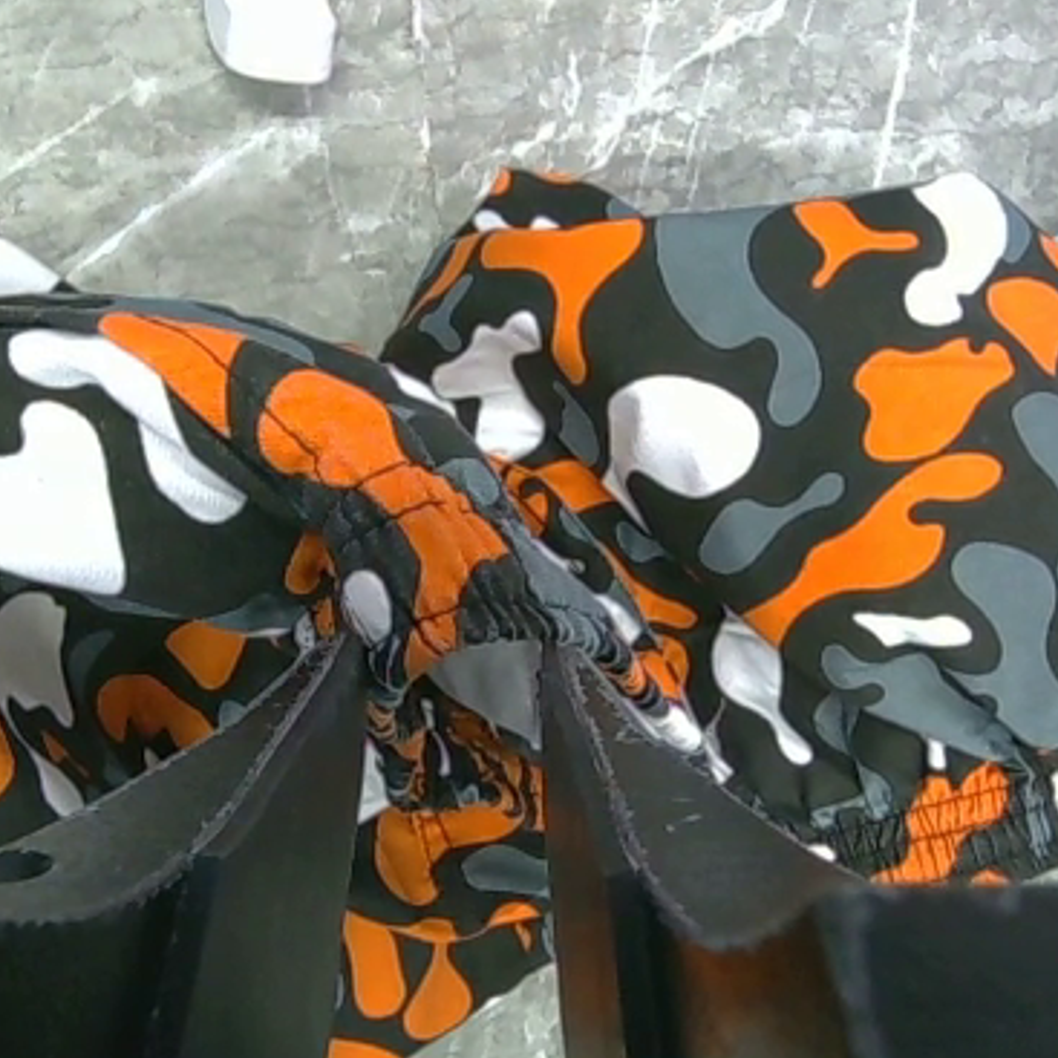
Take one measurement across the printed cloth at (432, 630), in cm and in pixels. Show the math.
Real span: about 23.2 cm
Endpoints: (421, 1041), (443, 252)
Span in pixels = sqrt((443 - 421)^2 + (1041 - 252)^2) = 789 px
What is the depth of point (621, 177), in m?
0.370
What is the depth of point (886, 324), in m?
0.278
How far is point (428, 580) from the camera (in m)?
0.147
